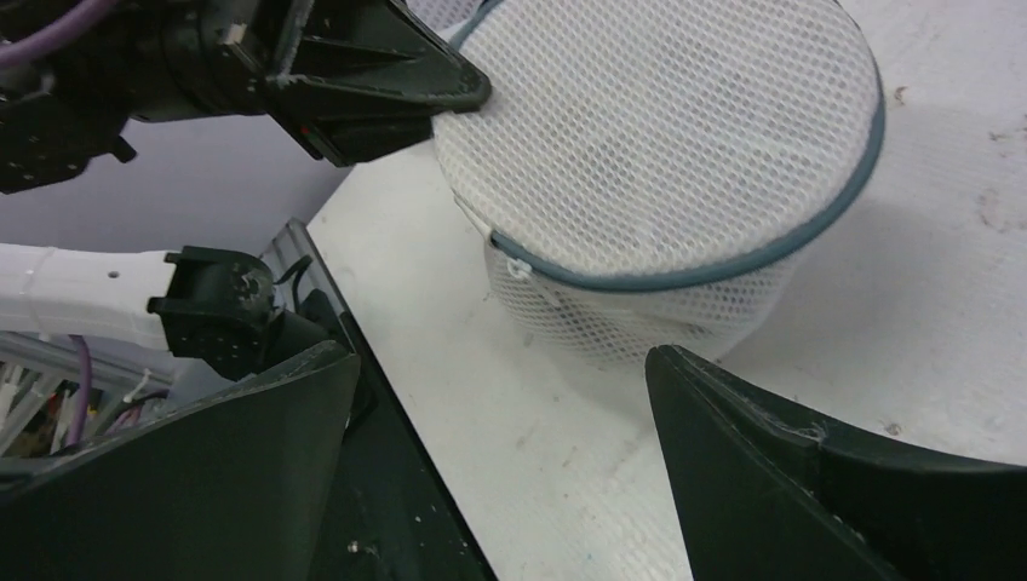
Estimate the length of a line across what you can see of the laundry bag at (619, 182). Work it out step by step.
Actual span ≈ 13.3 cm
Edge pixels: (448, 182), (866, 182)
Apparent span = 866 - 448 = 418 px
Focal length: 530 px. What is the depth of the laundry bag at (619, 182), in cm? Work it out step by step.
Depth = focal length × actual span / apparent span = 530 × 13.3 / 418 = 16.9 cm
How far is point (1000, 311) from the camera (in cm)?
21.7
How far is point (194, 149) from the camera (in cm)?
62.2
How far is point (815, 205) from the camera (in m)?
0.16
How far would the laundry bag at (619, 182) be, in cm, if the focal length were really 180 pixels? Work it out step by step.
Depth = focal length × actual span / apparent span = 180 × 13.3 / 418 = 5.7 cm
